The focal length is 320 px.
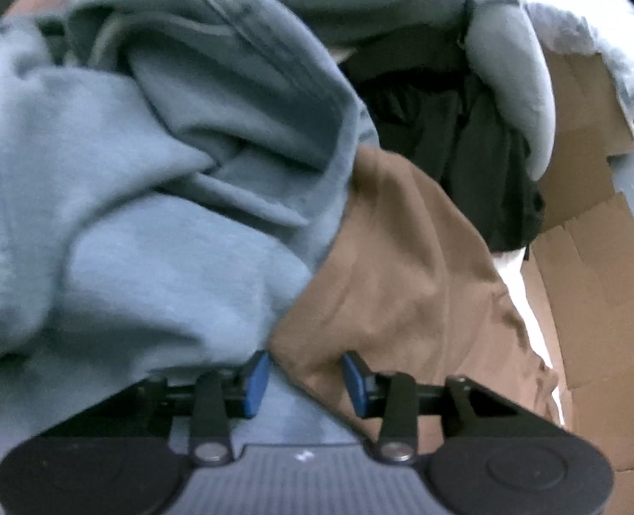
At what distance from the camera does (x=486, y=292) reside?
25.9 cm

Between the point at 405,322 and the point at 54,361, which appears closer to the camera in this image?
the point at 54,361

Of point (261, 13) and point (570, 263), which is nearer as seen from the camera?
point (261, 13)

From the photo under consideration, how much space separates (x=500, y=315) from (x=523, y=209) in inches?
4.31

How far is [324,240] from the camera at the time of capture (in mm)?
148

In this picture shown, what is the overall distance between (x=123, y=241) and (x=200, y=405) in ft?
0.18

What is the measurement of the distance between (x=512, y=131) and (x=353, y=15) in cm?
18.6

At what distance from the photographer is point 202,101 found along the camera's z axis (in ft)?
0.38

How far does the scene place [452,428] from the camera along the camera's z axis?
0.07 metres

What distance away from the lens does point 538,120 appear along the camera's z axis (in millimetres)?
245

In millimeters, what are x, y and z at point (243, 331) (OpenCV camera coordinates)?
(-28, 28, 116)

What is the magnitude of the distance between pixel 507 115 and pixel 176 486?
0.36 metres

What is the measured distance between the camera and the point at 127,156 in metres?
0.08

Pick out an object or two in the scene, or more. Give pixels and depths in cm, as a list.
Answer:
- rumpled blue-grey garment [137,196]: 9.2 cm
- black garment [457,132]: 24.4 cm

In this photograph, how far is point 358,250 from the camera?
15.4 centimetres

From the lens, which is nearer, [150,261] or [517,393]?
[150,261]

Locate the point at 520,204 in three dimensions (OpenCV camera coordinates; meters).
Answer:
(0.189, -0.052, 0.250)

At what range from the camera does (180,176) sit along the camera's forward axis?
0.354 feet
